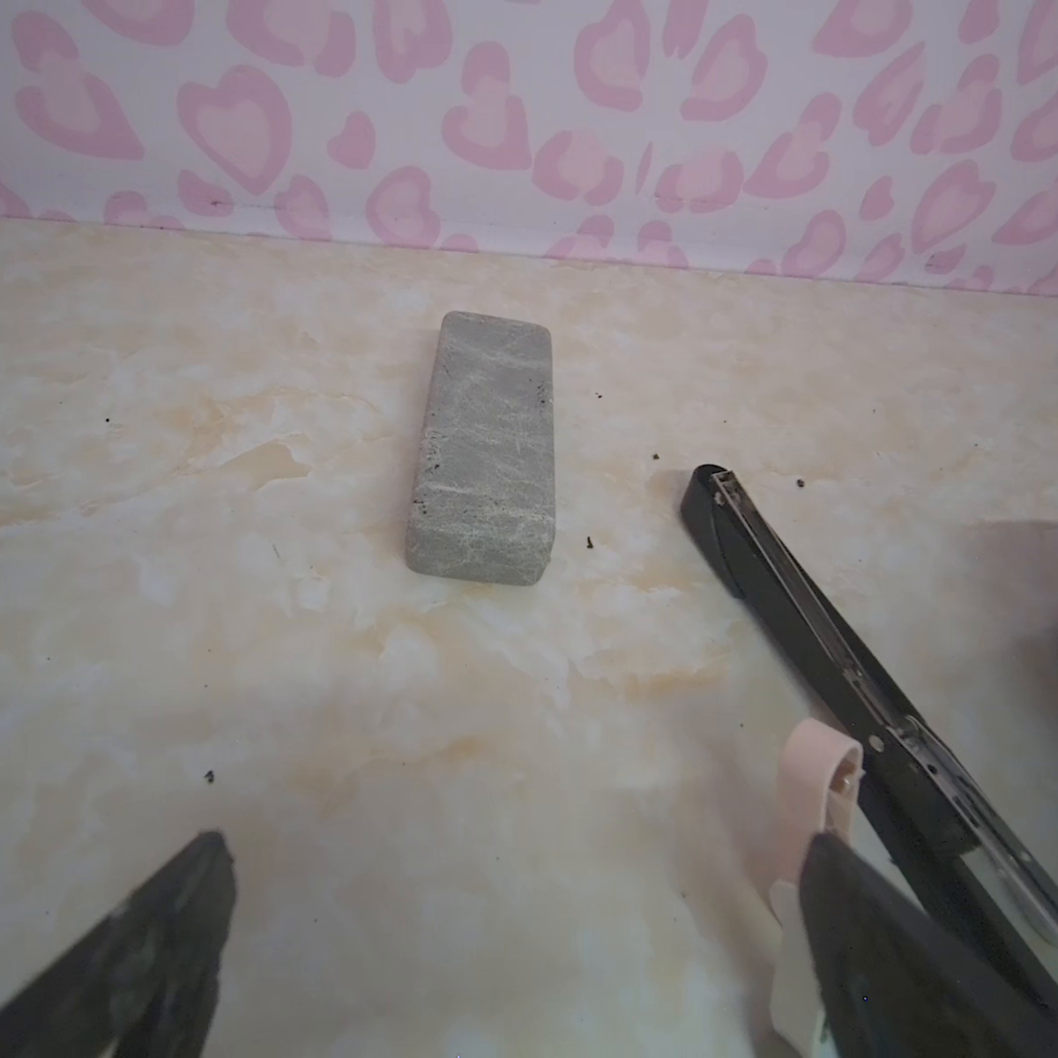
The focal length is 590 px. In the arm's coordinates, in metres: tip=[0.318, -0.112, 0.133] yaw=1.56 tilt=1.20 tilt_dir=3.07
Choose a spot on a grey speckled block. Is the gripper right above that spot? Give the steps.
Grey speckled block: at (482, 448)
Going straight down, the gripper lands at: (441, 982)
Offset right in the picture ≈ 0.003 m
Offset up in the picture ≈ 0.192 m
Picture right, in the arm's axes = (cos(yaw), sin(yaw)) = (cos(1.56), sin(1.56)) = (0.011, 1.000)
Picture up, in the arm's axes = (-sin(yaw), cos(yaw)) = (-1.000, 0.011)
Move = offset right × picture right + offset up × picture up = 0.003 × (0.011, 1.000) + 0.192 × (-1.000, 0.011) = (-0.192, 0.005) m
New position = tip + move = (0.318, -0.112) + (-0.192, 0.005) = (0.126, -0.107) m
Length of the move = √((-0.192)² + 0.005²) = 0.192 m
Lined up (within 0.02 m)? 0.192 ≥ 0.02, so no
